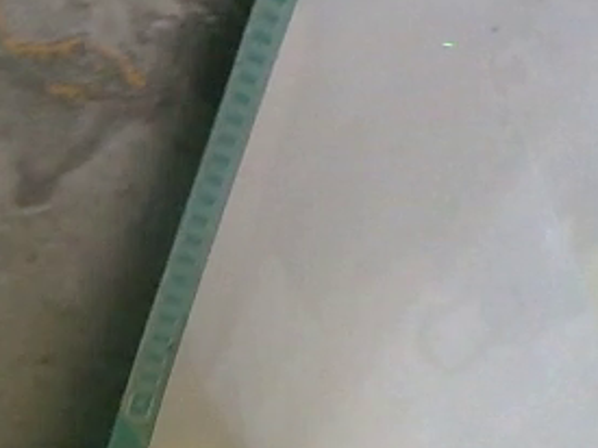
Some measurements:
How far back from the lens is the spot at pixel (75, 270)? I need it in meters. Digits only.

0.081

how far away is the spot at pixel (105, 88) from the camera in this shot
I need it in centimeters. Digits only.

7.6

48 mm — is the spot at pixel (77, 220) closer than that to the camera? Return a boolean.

False

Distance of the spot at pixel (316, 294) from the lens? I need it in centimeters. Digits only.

10.2

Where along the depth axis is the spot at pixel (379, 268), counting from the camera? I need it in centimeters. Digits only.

10.7

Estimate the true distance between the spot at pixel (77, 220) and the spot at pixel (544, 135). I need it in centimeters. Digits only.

6.7

